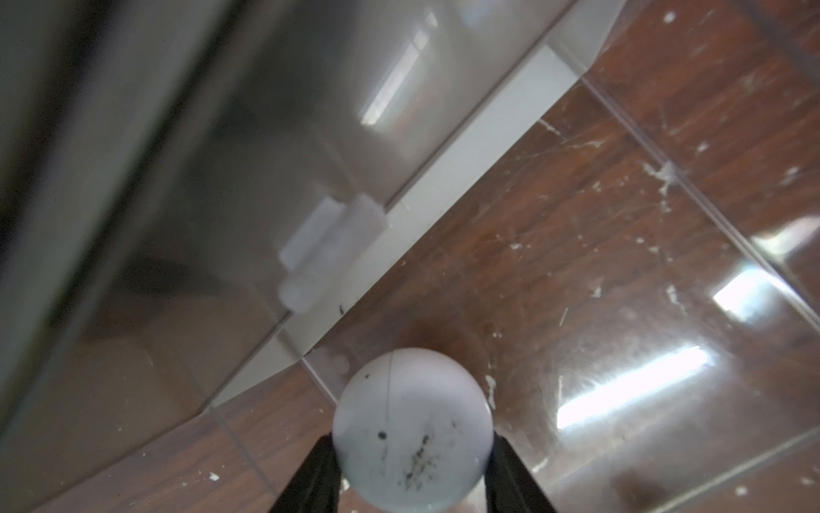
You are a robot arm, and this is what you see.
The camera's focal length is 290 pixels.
How far away is the white case located at column 412, row 428 from the hand's fingertips? 0.018 m
